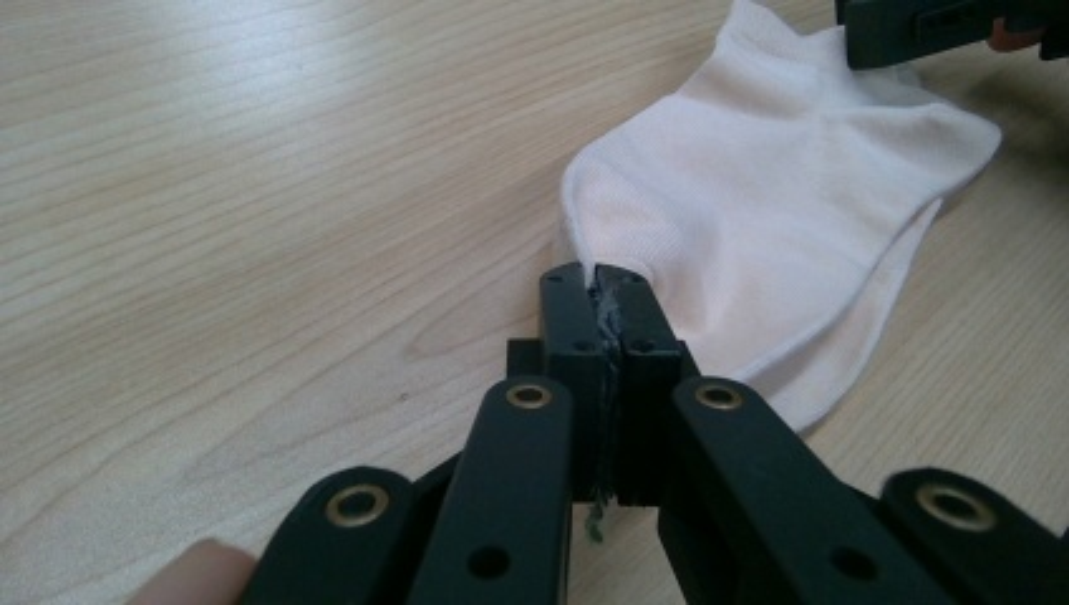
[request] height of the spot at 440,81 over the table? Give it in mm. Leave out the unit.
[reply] 0
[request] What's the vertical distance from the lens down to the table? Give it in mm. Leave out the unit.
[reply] 120
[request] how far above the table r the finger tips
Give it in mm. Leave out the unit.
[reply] 21
